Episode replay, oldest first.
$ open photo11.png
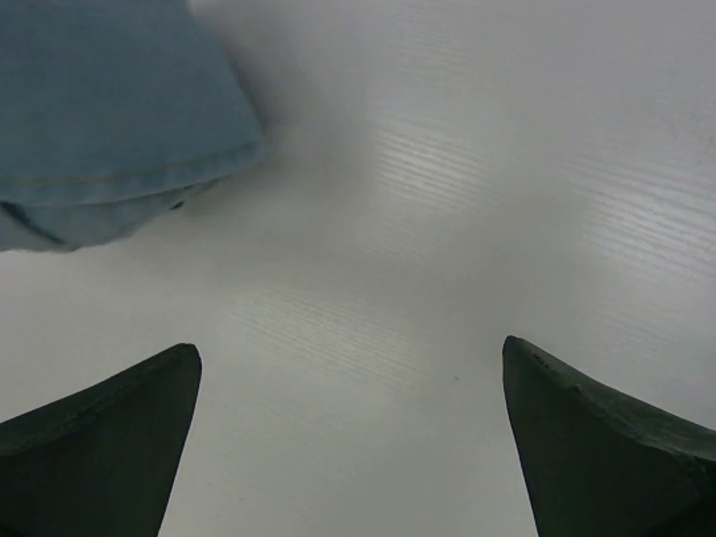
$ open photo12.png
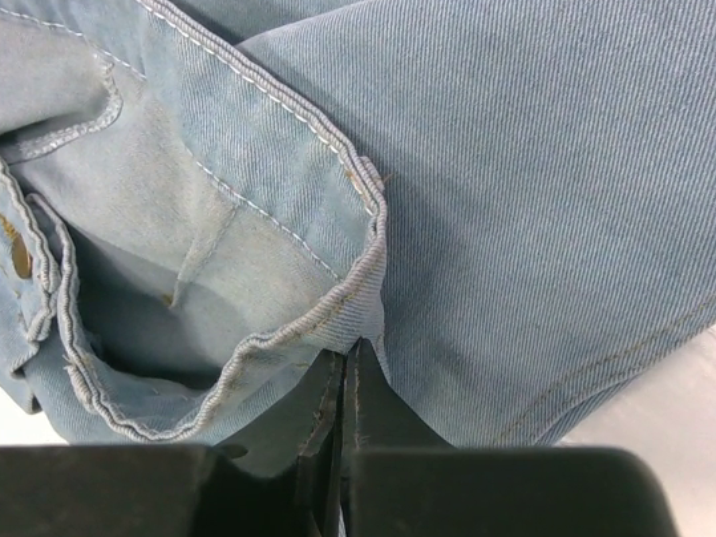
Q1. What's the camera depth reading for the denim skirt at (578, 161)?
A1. 148 mm

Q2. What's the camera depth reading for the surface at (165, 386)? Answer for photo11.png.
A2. 124 mm

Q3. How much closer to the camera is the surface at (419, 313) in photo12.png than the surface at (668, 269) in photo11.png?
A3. 103 mm

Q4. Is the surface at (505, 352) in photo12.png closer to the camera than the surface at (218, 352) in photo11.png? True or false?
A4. true

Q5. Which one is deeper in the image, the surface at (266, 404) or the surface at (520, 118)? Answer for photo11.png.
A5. the surface at (266, 404)

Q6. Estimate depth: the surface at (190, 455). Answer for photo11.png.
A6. 419 mm

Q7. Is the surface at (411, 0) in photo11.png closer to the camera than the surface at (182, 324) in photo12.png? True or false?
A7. false

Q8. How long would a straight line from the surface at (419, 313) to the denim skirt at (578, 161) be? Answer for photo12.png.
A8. 68 mm

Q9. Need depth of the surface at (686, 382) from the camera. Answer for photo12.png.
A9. 158 mm

